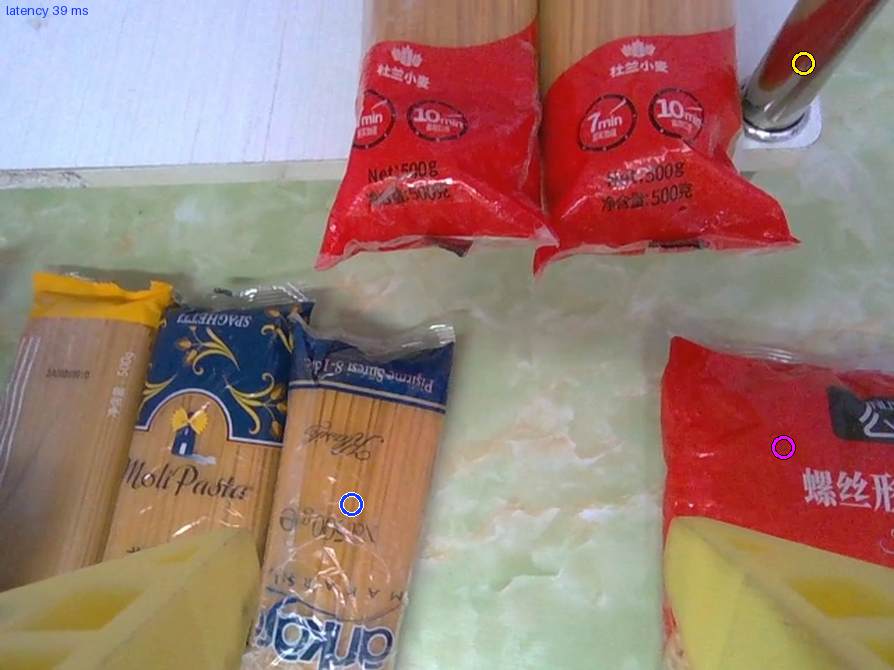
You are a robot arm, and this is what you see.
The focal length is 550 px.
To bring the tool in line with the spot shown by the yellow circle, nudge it right.
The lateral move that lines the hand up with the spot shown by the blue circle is 4.4 cm to the left.
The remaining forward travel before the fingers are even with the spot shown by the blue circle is 11.0 cm.
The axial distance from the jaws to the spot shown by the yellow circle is 13.4 cm.
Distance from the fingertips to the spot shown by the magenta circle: 17.1 cm.
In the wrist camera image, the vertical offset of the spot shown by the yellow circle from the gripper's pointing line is 8.0 cm up.
